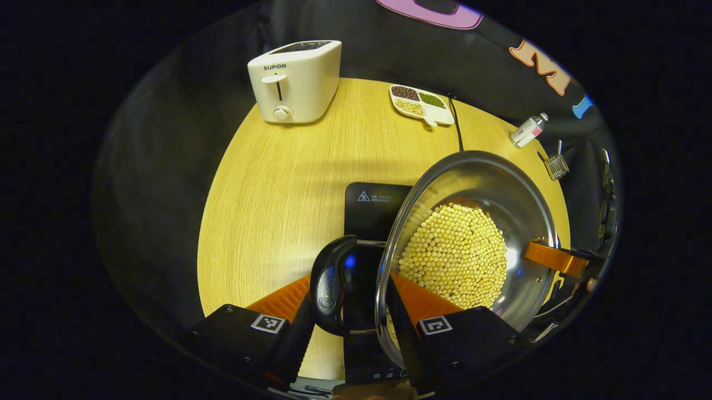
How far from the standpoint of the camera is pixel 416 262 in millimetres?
157

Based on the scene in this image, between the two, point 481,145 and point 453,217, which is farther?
point 481,145

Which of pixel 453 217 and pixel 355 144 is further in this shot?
pixel 355 144

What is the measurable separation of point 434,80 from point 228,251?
58.4cm

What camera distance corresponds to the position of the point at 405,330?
0.063 metres

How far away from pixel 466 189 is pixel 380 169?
12.4 centimetres

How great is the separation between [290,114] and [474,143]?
36.9 centimetres

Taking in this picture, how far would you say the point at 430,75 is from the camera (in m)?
0.313

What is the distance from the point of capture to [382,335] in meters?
0.081

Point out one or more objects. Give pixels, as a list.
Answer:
- steel pot [523, 200]
- cream toaster [295, 80]
- black induction cooktop [370, 208]
- round wooden table [278, 183]

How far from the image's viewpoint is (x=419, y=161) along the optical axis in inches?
10.29

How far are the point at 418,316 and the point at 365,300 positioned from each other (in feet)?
0.326

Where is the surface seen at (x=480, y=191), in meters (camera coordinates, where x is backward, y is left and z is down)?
(-0.166, -0.143, -0.013)

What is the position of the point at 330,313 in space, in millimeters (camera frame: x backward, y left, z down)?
(-86, 15, 76)

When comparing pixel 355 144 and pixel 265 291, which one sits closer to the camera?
pixel 265 291

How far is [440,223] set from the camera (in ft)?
0.560

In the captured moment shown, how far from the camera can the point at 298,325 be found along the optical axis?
0.229 ft

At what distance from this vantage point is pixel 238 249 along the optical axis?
18.2 centimetres
